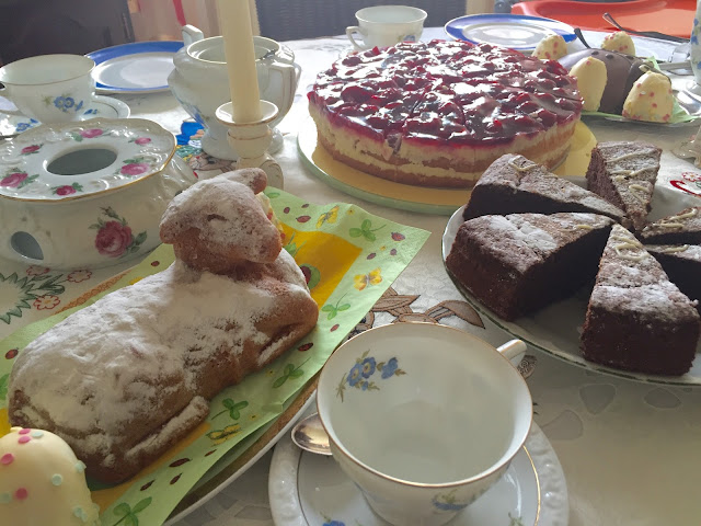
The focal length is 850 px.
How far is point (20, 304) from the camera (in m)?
0.672
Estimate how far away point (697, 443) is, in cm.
58.0
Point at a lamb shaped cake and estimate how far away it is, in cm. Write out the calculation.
Position in the image: (168, 333)
Endpoints: (60, 436), (277, 230)
Size in pixels = √((277 − 60)² + (436 − 230)²) = 299 px
Actual size ≈ 20.0 cm
Depth = focal length × actual size / size in pixels = 850 × 20.0 / 299 = 56.9 cm
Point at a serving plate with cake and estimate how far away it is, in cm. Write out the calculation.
Position in the image: (437, 118)
Endpoints: (301, 132), (579, 105)
Size in pixels = √((579 − 301)² + (132 − 105)²) = 279 px
Actual size ≈ 28.0 cm
Depth = focal length × actual size / size in pixels = 850 × 28.0 / 279 = 85.3 cm
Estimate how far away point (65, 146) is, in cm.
69.9
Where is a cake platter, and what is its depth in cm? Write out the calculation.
Position in the image: (409, 192)
Endpoints: (314, 174), (586, 168)
Size in pixels = √((586 − 314)² + (174 − 168)²) = 272 px
Actual size ≈ 26.4 cm
Depth = focal length × actual size / size in pixels = 850 × 26.4 / 272 = 82.5 cm
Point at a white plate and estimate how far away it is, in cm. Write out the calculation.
Position in the image: (507, 30)
Endpoints: (445, 27), (573, 32)
Size in pixels = √((573 − 445)² + (32 − 27)²) = 128 px
Actual size ≈ 17.7 cm
Depth = focal length × actual size / size in pixels = 850 × 17.7 / 128 = 117.5 cm
